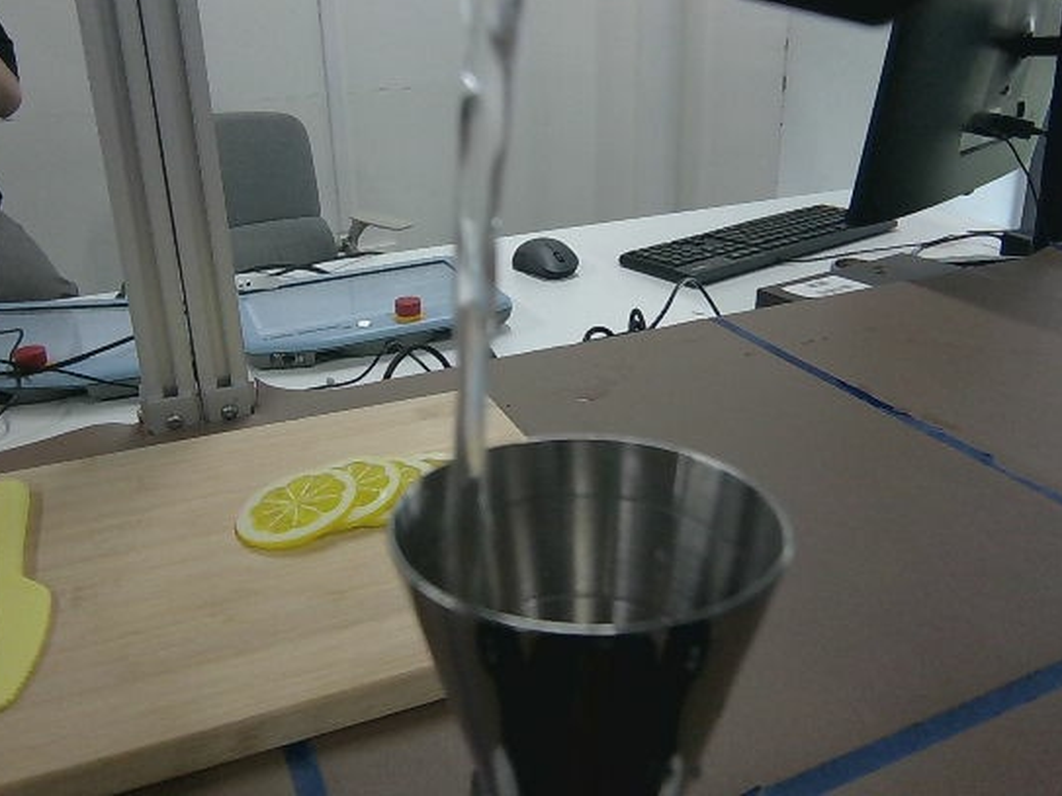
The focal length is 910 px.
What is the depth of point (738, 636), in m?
0.141
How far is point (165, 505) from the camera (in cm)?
45.6
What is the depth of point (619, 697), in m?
0.136
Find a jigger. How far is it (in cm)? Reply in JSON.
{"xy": [593, 581], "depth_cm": 17.3}
